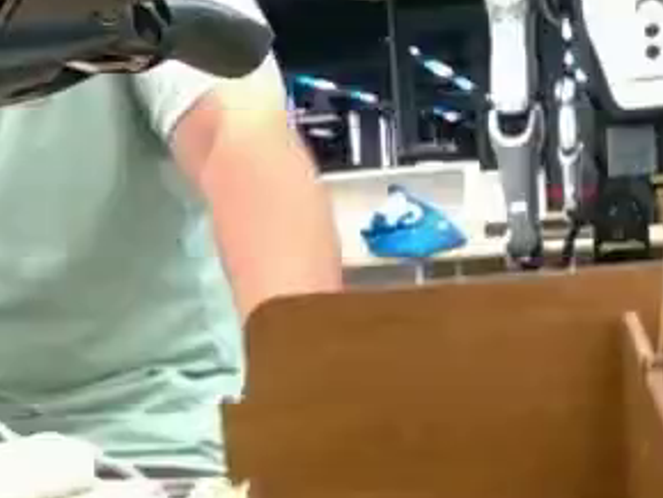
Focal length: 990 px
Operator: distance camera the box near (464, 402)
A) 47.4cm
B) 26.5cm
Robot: B) 26.5cm
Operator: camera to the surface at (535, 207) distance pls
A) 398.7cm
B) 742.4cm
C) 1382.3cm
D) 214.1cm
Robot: D) 214.1cm
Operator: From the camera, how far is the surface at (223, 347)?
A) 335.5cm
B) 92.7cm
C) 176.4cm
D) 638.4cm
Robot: B) 92.7cm
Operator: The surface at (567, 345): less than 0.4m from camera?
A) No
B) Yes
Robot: B) Yes
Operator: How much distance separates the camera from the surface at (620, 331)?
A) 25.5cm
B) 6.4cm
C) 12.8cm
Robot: A) 25.5cm
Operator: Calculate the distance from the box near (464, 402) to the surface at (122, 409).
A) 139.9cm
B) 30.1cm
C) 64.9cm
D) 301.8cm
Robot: C) 64.9cm
